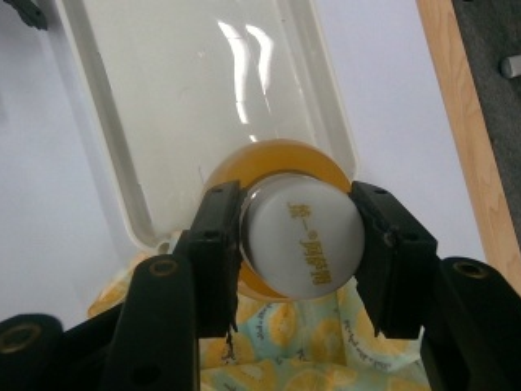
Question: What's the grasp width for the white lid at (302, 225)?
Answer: roughly 1.2 inches

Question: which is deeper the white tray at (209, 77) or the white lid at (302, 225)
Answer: the white tray

